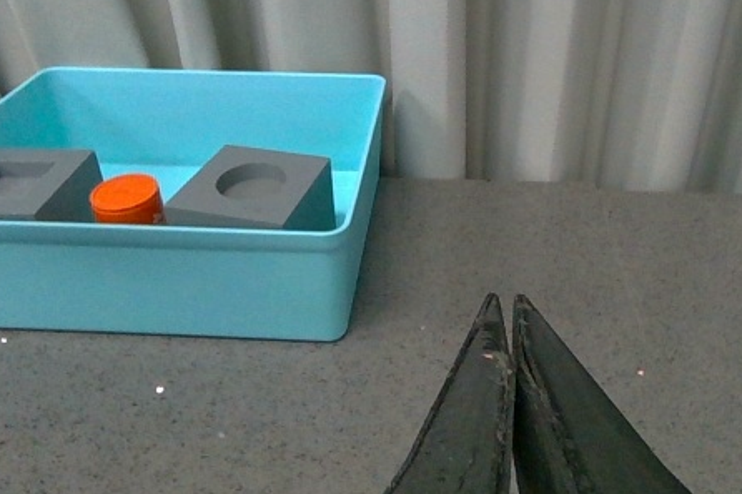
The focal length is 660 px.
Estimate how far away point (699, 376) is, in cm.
43.2
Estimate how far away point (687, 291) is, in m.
0.505
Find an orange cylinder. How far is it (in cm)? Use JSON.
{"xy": [127, 197], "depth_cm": 46.6}
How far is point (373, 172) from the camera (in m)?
0.549
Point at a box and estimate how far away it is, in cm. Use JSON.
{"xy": [9, 275], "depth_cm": 43.3}
